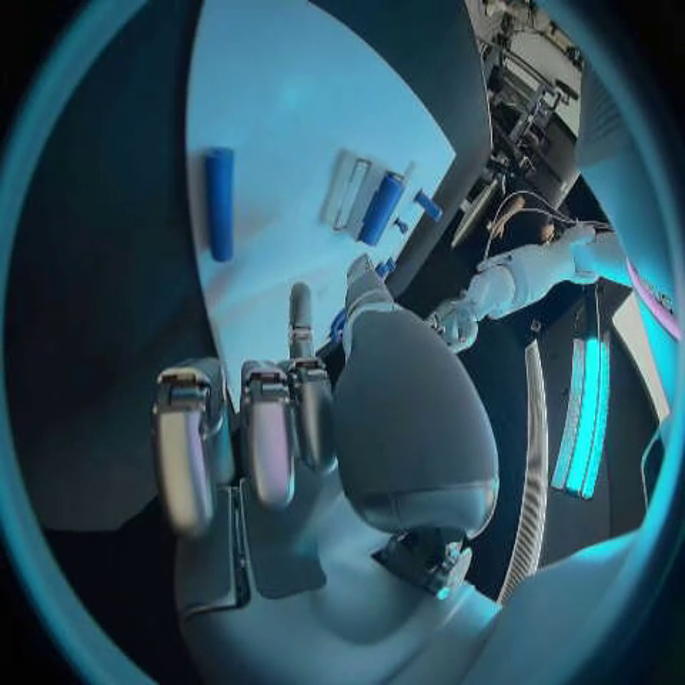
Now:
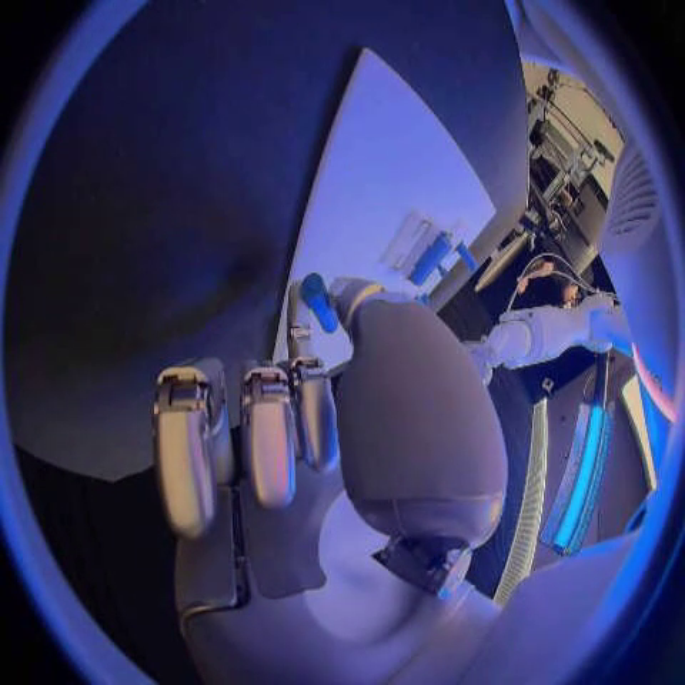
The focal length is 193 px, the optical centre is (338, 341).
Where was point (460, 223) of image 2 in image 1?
[413, 166]
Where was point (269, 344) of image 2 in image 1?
[210, 351]
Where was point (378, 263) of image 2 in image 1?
[317, 227]
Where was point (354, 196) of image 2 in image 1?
[253, 149]
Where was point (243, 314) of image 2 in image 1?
[165, 326]
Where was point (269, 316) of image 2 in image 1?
[196, 320]
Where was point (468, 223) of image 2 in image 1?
[425, 166]
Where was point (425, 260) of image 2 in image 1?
[375, 212]
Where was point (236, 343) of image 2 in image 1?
[170, 359]
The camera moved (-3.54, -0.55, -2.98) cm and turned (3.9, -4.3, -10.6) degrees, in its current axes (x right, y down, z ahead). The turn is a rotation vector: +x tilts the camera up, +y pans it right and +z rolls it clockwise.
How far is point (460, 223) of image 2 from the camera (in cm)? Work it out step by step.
Same point in image 1: (413, 166)
Lens distortion: too large to triangulate
Depth ≈ 23.0 cm
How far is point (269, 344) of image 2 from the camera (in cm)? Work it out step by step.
Same point in image 1: (210, 351)
Lens distortion: too large to triangulate
Depth ≈ 19.6 cm
